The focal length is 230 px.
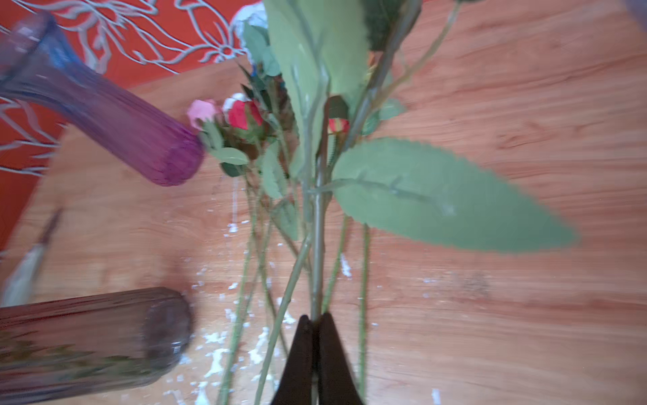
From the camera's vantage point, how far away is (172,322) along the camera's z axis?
0.279 meters

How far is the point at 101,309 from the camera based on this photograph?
0.740 ft

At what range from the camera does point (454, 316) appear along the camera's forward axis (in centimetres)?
22.8

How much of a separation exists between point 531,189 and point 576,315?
0.116 meters

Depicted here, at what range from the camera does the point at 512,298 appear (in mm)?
220

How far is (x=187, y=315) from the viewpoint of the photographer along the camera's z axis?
30.1cm

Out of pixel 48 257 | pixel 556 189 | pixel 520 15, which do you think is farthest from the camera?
pixel 48 257

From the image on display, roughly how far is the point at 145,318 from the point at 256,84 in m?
0.304

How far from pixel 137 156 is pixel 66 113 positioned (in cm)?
8.1

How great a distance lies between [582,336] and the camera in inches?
7.80

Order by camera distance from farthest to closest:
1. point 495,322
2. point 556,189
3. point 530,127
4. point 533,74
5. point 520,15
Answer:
point 520,15 → point 533,74 → point 530,127 → point 556,189 → point 495,322

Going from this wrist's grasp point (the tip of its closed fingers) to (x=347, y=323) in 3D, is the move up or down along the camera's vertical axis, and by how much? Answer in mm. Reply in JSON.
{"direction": "down", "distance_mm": 83}

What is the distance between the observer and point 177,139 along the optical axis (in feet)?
1.194

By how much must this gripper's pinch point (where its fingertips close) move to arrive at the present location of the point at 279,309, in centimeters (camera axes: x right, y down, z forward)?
(-4.4, 7.9, 18.2)

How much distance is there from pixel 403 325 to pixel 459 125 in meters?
0.242

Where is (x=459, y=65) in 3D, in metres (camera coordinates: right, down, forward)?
(0.208, -0.176, 0.329)

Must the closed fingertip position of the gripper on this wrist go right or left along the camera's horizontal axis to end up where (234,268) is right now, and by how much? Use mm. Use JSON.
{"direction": "left", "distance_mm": 112}

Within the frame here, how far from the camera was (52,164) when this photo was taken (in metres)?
0.552

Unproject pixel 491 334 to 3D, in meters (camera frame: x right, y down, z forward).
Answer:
(0.168, 0.124, 0.215)

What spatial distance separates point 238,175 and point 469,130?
1.105 feet

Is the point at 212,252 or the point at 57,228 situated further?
the point at 57,228

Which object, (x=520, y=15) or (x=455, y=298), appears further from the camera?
(x=520, y=15)

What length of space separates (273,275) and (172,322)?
0.131 meters

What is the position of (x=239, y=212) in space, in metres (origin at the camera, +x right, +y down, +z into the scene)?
(-0.116, 0.024, 0.346)

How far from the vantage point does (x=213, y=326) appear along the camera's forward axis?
0.295 meters

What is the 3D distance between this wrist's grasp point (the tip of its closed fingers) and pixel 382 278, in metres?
0.185

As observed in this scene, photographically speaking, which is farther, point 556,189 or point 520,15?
point 520,15
